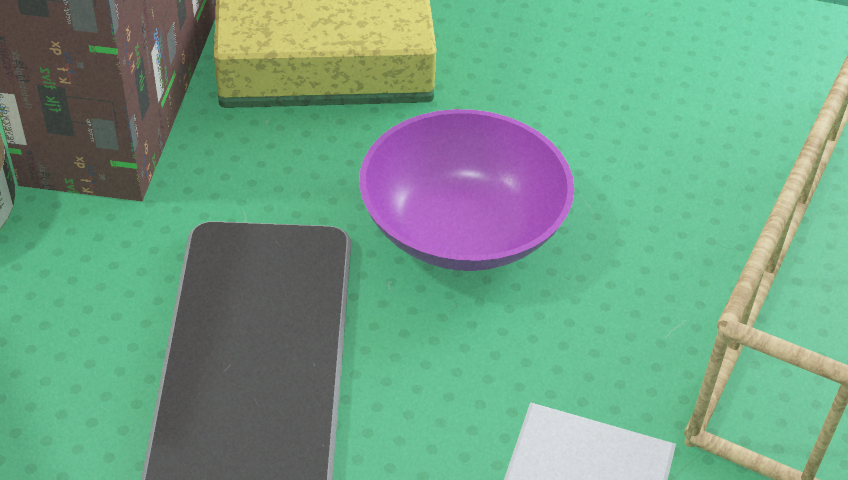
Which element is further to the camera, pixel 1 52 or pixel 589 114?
pixel 589 114

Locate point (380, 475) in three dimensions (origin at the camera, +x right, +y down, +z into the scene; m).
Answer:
(-0.017, 0.094, 0.538)

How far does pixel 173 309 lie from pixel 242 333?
0.04 meters

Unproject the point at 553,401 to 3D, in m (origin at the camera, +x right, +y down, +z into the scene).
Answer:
(0.054, 0.068, 0.566)

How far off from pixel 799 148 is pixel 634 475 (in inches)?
10.16

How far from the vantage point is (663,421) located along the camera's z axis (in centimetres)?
56.1

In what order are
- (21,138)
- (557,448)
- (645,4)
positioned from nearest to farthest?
1. (557,448)
2. (21,138)
3. (645,4)

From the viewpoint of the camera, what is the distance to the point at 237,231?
0.61 metres

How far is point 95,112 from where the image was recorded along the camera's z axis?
59.8 cm

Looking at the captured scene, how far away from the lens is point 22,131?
24.14 inches

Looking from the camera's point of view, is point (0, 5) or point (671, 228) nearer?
point (0, 5)

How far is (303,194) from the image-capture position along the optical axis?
25.37 inches

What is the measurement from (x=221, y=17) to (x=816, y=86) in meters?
0.31

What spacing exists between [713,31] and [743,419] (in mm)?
262

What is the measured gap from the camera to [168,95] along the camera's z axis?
2.159ft

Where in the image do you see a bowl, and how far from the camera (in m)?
(466, 188), 0.645 m

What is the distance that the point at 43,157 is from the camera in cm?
62.4

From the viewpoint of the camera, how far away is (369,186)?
61.5 centimetres
